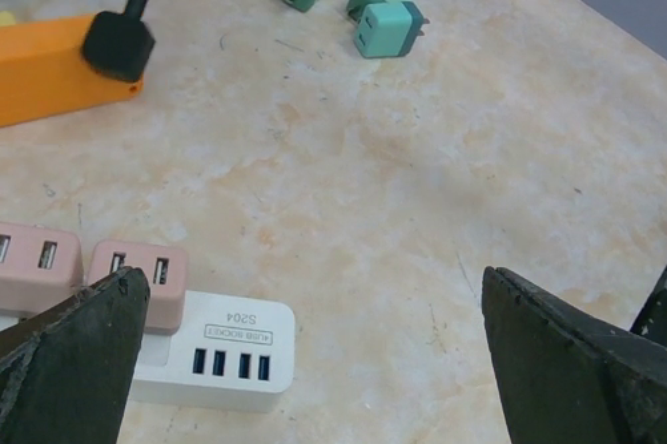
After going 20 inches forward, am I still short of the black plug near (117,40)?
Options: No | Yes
No
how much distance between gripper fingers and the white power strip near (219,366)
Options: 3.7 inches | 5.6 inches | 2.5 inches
5.6 inches
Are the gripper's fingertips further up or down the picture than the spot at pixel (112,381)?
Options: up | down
up
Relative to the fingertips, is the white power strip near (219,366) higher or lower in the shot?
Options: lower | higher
lower
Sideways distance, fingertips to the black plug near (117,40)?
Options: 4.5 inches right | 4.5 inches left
4.5 inches left
